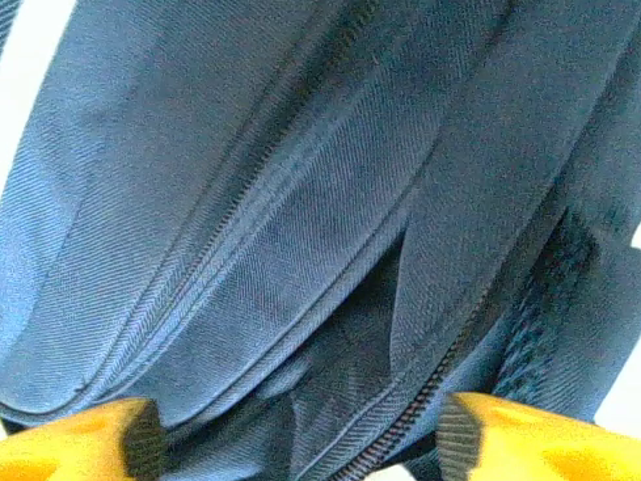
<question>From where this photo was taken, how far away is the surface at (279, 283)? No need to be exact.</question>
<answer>5in</answer>
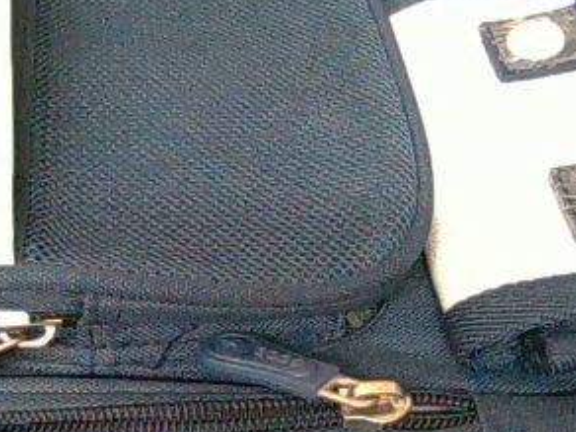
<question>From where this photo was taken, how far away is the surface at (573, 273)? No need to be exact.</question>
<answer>7in</answer>
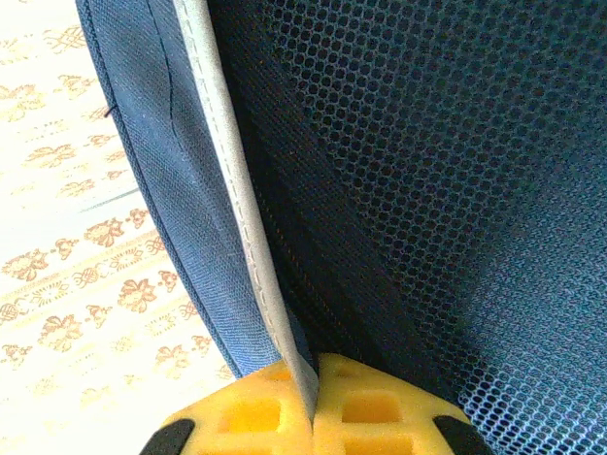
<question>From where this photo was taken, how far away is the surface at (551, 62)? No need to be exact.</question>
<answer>3in</answer>
